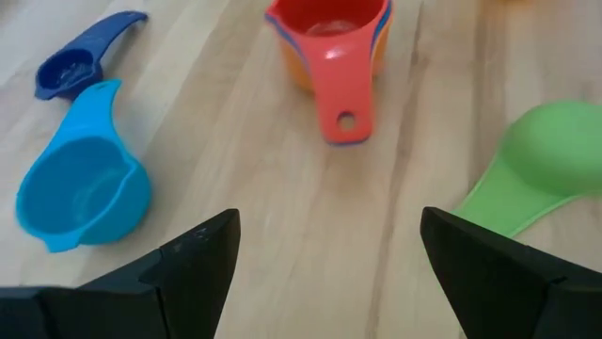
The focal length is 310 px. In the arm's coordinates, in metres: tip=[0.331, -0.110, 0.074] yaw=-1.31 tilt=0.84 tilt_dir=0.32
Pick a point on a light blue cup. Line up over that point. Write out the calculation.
Light blue cup: at (85, 191)
Going straight down, the gripper lands at: (331, 270)
Error right in the image ≈ -0.174 m
Error up in the image ≈ 0.056 m
Image right, in the arm's axes = (cos(yaw), sin(yaw)) = (cos(-1.31), sin(-1.31)) = (0.258, -0.966)
Image up, in the arm's axes = (-sin(yaw), cos(yaw)) = (0.966, 0.258)
Move = error right · image right + error up · image up = -0.174 · (0.258, -0.966) + 0.056 · (0.966, 0.258) = (0.009, 0.183) m
New position = tip + move = (0.331, -0.110) + (0.009, 0.183) = (0.340, 0.073) m
Length of the move = √(0.009² + 0.183²) = 0.183 m
Lined up to begin with (within 0.02 m)? 0.183 ≥ 0.02, so no
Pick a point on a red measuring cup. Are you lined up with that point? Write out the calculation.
Red measuring cup: at (340, 50)
Going straight down, the gripper lands at: (331, 270)
Error right in the image ≈ 0.011 m
Error up in the image ≈ 0.121 m
Image right, in the arm's axes = (cos(yaw), sin(yaw)) = (cos(-1.31), sin(-1.31)) = (0.258, -0.966)
Image up, in the arm's axes = (-sin(yaw), cos(yaw)) = (0.966, 0.258)
Move = error right · image right + error up · image up = 0.011 · (0.258, -0.966) + 0.121 · (0.966, 0.258) = (0.120, 0.021) m
New position = tip + move = (0.331, -0.110) + (0.120, 0.021) = (0.451, -0.089) m
Length of the move = √(0.120² + 0.021²) = 0.122 m
Lined up (within 0.02 m)? 0.122 ≥ 0.02, so no
